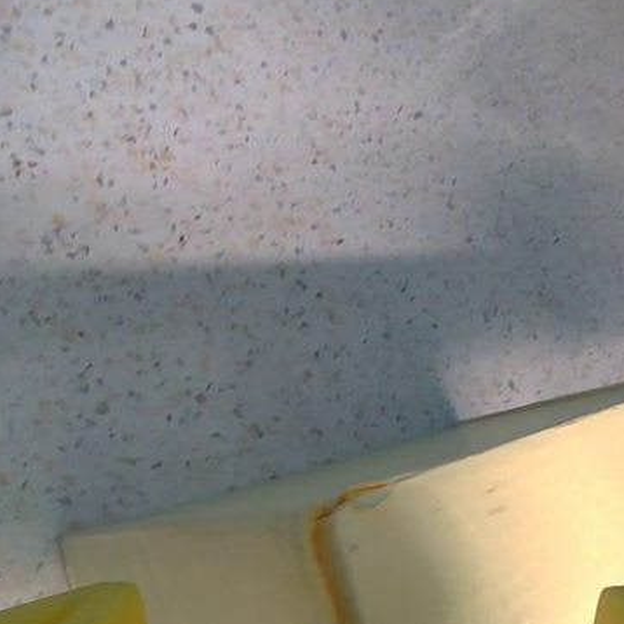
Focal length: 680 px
the box seen at [499, 537] lateral offset: 2.2 cm right
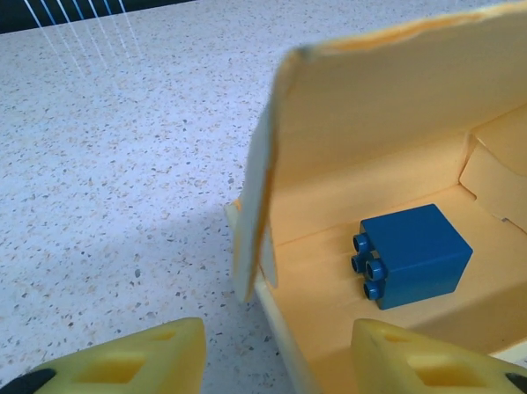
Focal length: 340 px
the blue brick seen at [414, 255] lateral offset: 5.9 cm right
